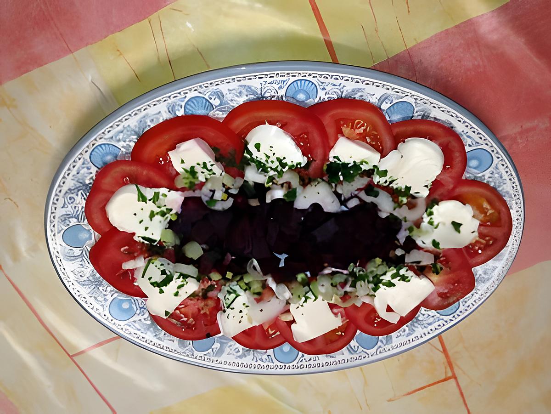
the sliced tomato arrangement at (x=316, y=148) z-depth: 35.1 cm
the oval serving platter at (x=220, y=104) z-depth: 35.1 cm
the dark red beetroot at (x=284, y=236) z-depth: 36.5 cm
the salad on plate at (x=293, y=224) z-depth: 36.2 cm
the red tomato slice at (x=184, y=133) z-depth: 34.7 cm
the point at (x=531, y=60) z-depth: 38.0 cm
